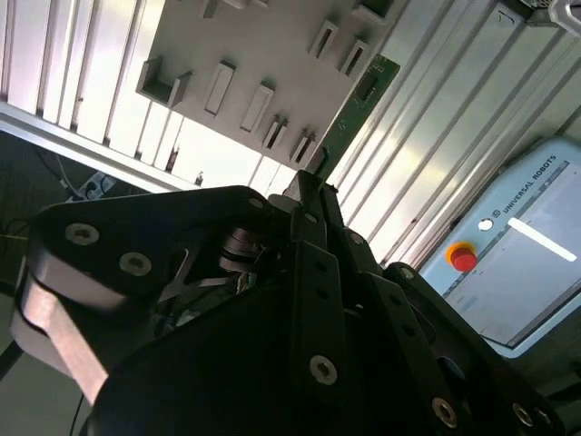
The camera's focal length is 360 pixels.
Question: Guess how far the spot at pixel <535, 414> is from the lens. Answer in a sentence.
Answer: The spot at pixel <535, 414> sits 8 centimetres from the camera.

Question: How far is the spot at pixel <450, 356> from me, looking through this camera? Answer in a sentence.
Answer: The estimated depth of the spot at pixel <450, 356> from the camera is 10 centimetres.

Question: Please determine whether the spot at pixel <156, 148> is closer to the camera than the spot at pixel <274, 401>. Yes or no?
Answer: no

